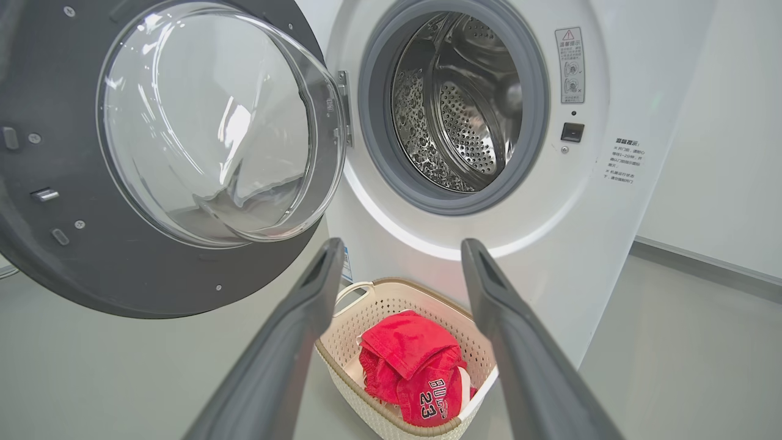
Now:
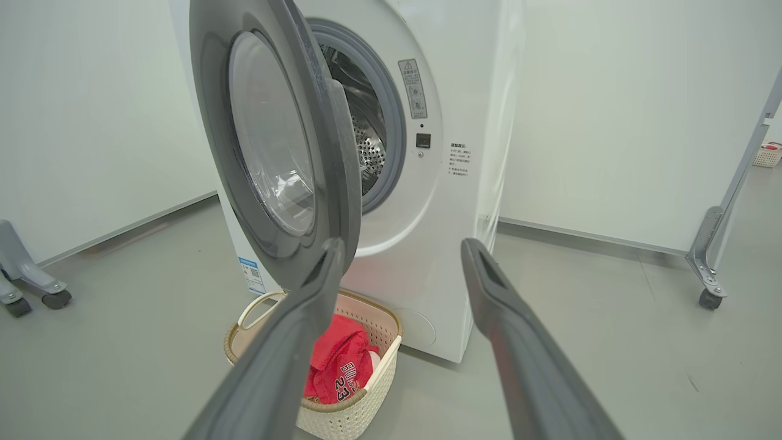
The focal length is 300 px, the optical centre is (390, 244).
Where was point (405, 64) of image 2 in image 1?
[565, 33]
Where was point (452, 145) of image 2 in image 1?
[618, 141]
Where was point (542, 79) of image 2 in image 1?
[709, 63]
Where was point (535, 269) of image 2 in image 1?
[663, 298]
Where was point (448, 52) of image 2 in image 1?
[636, 17]
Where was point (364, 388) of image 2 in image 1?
[458, 417]
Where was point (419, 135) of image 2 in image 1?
[567, 125]
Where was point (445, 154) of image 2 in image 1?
[604, 152]
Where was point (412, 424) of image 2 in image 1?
out of view
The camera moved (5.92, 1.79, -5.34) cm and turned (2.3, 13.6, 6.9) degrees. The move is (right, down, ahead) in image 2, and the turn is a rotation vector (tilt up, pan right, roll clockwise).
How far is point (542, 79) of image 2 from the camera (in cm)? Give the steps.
In image 1: (709, 63)
Lens distortion: too large to triangulate
Depth ≈ 81.2 cm
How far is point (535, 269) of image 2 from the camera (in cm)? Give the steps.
In image 1: (663, 298)
Lens distortion: too large to triangulate
Depth ≈ 90.9 cm
